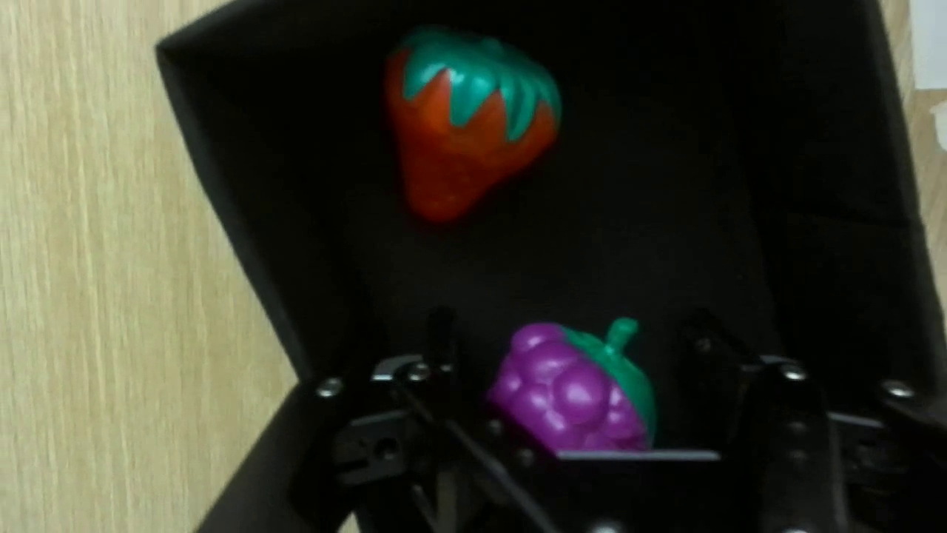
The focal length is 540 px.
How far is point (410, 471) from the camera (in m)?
0.119
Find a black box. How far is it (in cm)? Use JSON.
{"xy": [259, 200], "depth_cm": 12.4}
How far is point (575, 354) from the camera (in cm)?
14.2
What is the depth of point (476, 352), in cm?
17.6
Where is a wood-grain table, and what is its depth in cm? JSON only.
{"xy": [112, 296], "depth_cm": 18.0}
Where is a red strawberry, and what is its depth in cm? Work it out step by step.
Pixel: (466, 133)
Edge pixels: (394, 134), (559, 98)
Apparent span = sqrt((559 - 394)**2 + (134 - 98)**2) = 169 px
Actual span ~ 3.9 cm
Depth = focal length * actual span / apparent span = 540 * 3.9 / 169 = 12.5 cm
